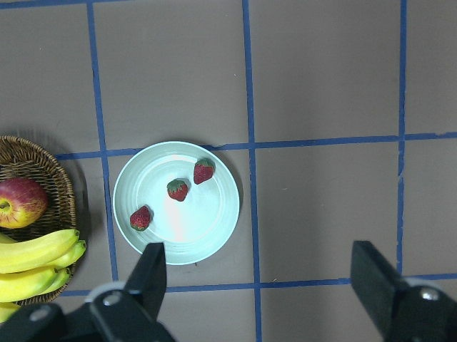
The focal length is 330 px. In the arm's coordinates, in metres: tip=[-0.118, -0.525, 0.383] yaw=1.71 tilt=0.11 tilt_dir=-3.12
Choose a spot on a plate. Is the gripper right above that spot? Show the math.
Plate: at (203, 232)
Spot straight below the gripper: (244, 170)
Gap right in the image ≈ -0.067 m
Gap up in the image ≈ -0.101 m
Image right, in the arm's axes = (cos(yaw), sin(yaw)) = (cos(1.71), sin(1.71)) = (-0.139, 0.990)
Image up, in the arm's axes = (-sin(yaw), cos(yaw)) = (-0.990, -0.139)
Move = gap right × image right + gap up × image up = -0.067 × (-0.139, 0.990) + (-0.101) × (-0.990, -0.139) = (0.109, -0.052) m
Target = tip + move = (-0.118, -0.525) + (0.109, -0.052) = (-0.009, -0.577) m
Length of the move = √(0.109² + (-0.052)²) = 0.121 m
Lined up (within 0.02 m)? 0.121 ≥ 0.02, so no
